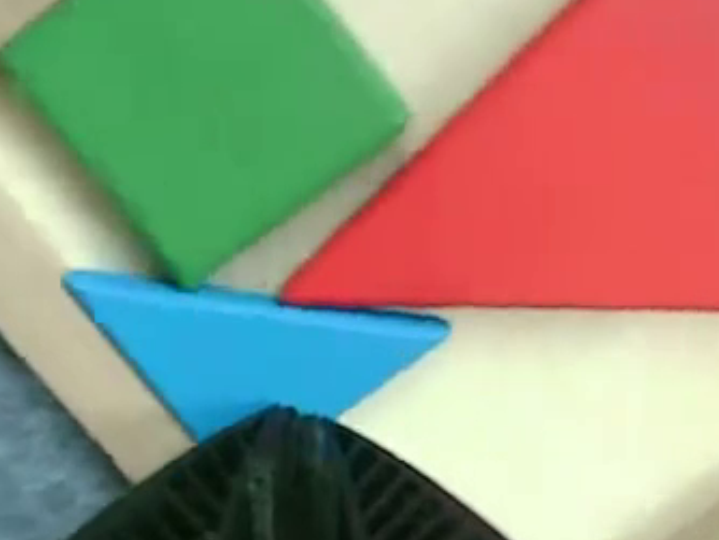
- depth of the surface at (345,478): 11 cm
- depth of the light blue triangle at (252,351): 12 cm
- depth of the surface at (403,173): 12 cm
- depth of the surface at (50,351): 12 cm
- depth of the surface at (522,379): 13 cm
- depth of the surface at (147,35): 11 cm
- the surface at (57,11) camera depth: 11 cm
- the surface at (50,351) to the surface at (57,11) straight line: 4 cm
